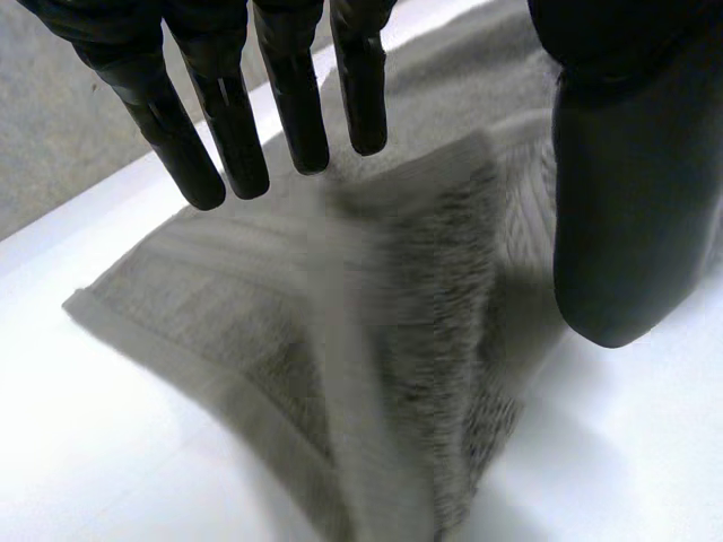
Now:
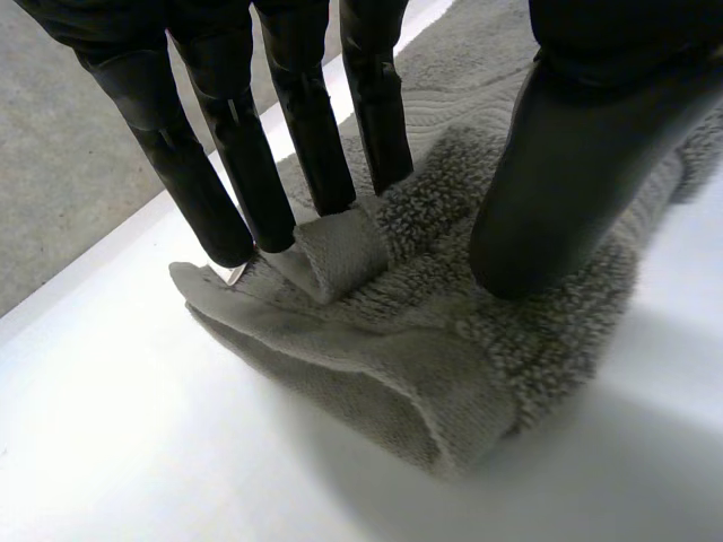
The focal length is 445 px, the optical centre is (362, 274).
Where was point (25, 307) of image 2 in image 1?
[122, 178]
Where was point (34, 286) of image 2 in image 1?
[123, 162]
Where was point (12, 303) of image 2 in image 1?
[104, 174]
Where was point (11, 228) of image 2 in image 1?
[113, 107]
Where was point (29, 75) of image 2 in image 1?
out of view
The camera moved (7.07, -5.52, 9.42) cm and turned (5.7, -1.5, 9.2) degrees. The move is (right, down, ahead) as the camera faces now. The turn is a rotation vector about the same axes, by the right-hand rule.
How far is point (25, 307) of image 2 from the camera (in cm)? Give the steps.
In image 1: (122, 178)
Lens distortion: small
Corrected for the turn = (122, 178) rotated by (-5.7, 1.5, -9.2) degrees = (131, 262)
Parallax in x = 131 - 25 = 106 px
Pixels from centre = 131 - 362 = -231 px
Depth = (focal length * move right - pixels from centre * move ahead) / parallax = (445 * 7.07 - (-231) * 9.42) / 106 = (3146.15 - (-2176.02)) / 106 = 5322.17 / 106 = 50.2 cm
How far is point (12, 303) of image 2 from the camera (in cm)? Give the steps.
In image 1: (104, 174)
Lens distortion: small
Corrected for the turn = (104, 174) rotated by (-5.7, 1.5, -9.2) degrees = (114, 261)
Parallax in x = 114 - 12 = 102 px
Pixels from centre = 114 - 362 = -248 px
Depth = (focal length * move right - pixels from centre * move ahead) / parallax = (445 * 7.07 - (-248) * 9.42) / 102 = (3146.15 - (-2336.16)) / 102 = 5482.31 / 102 = 53.7 cm
